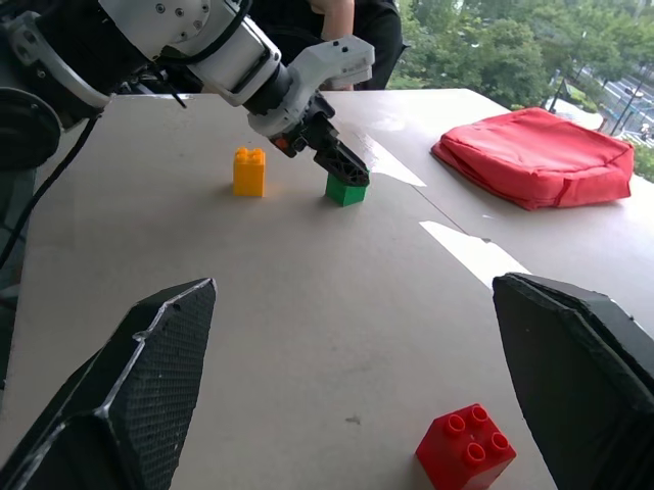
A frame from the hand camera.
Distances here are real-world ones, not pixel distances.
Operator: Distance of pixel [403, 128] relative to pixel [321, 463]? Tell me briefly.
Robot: About 53 cm.
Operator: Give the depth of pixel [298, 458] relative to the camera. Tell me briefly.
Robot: Somewhere near 21 cm.
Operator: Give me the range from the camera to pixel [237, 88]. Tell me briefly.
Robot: About 33 cm.
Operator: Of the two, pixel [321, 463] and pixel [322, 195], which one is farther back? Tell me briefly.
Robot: It would be pixel [322, 195].
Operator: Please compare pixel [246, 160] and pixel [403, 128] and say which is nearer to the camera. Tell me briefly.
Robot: Should be pixel [246, 160].
